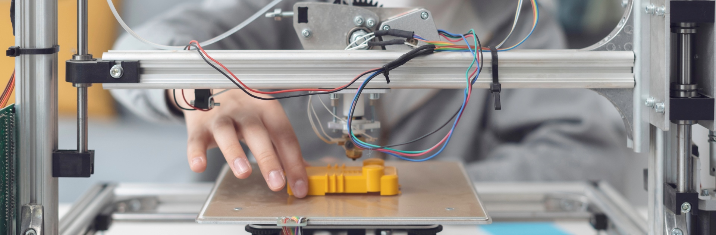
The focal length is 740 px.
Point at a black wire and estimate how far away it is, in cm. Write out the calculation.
Location: (274, 98)
Endpoints: (185, 48), (377, 69)
Span in the image = √((377 - 185)² + (69 - 48)²) = 193 px
Physical span ≈ 13.2 cm
Distance = focal length × physical span / span in the image = 740 × 13.2 / 193 = 50.6 cm
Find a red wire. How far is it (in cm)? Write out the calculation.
Location: (260, 91)
Endpoints: (189, 43), (346, 86)
Span in the image = √((346 - 189)² + (86 - 43)²) = 163 px
Physical span ≈ 11.3 cm
Distance = focal length × physical span / span in the image = 740 × 11.3 / 163 = 51.3 cm
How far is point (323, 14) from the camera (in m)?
0.532
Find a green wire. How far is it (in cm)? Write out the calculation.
Location: (466, 83)
Endpoints: (374, 147), (476, 54)
Span in the image = √((476 - 374)² + (147 - 54)²) = 138 px
Physical span ≈ 9.4 cm
Distance = focal length × physical span / span in the image = 740 × 9.4 / 138 = 50.4 cm
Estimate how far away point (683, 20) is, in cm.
47.6
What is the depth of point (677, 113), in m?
0.485
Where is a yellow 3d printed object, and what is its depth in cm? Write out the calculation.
Location: (352, 178)
Endpoints: (288, 188), (396, 177)
Span in the image = √((396 - 288)² + (188 - 177)²) = 109 px
Physical span ≈ 8.3 cm
Distance = focal length × physical span / span in the image = 740 × 8.3 / 109 = 56.3 cm
